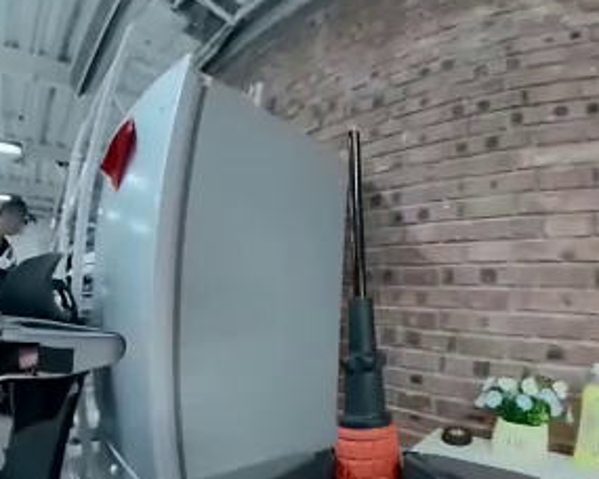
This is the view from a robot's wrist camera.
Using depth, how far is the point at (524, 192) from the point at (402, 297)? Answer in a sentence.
I get 422mm.
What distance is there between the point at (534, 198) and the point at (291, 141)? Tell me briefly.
roughly 604mm
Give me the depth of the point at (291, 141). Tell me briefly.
801mm, roughly.
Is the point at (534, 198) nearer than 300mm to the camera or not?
no
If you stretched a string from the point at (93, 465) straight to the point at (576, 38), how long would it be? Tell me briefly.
~1888mm
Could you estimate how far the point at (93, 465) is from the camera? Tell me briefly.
Roughly 818mm from the viewpoint.
